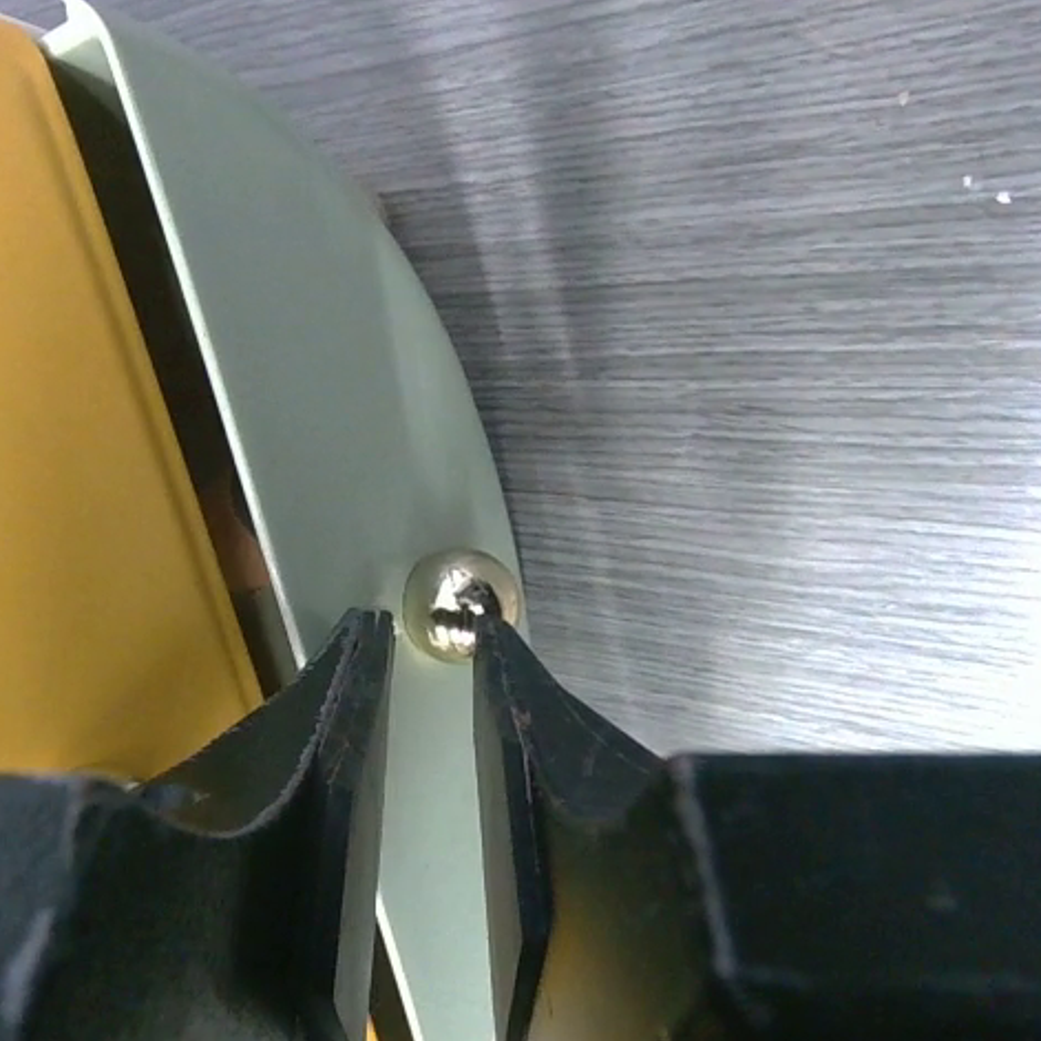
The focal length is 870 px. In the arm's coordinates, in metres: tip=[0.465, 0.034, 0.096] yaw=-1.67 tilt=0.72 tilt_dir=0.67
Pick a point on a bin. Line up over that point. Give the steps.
Bin: pixel (339, 385)
Going straight down, the gripper lands at: (467, 600)
Gap right in the image ≈ -0.021 m
Gap up in the image ≈ 0.039 m
Image right, in the arm's axes = (cos(yaw), sin(yaw)) = (cos(-1.67), sin(-1.67)) = (-0.099, -0.995)
Image up, in the arm's axes = (-sin(yaw), cos(yaw)) = (0.995, -0.099)
Move = gap right * image right + gap up * image up = -0.021 * (-0.099, -0.995) + 0.039 * (0.995, -0.099) = (0.041, 0.017) m
New position = tip + move = (0.465, 0.034) + (0.041, 0.017) = (0.506, 0.051) m
Distance to move = sqrt(0.041^2 + 0.017^2) = 0.044 m
Lined up before moving (within 0.02 m)? 0.044 >= 0.02, so no
